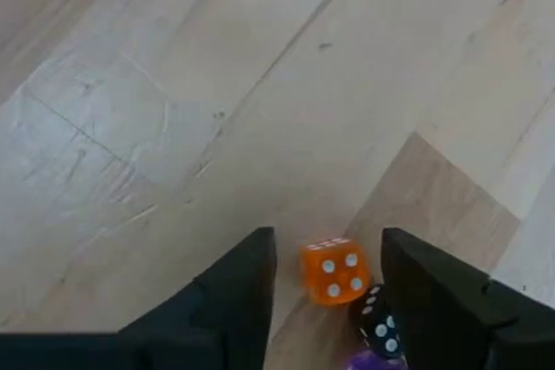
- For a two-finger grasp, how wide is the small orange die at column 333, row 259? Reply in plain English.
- The true width of the small orange die at column 333, row 259 is 16 mm.
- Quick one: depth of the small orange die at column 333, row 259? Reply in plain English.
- In camera coordinates, the small orange die at column 333, row 259 has a depth of 100 mm.
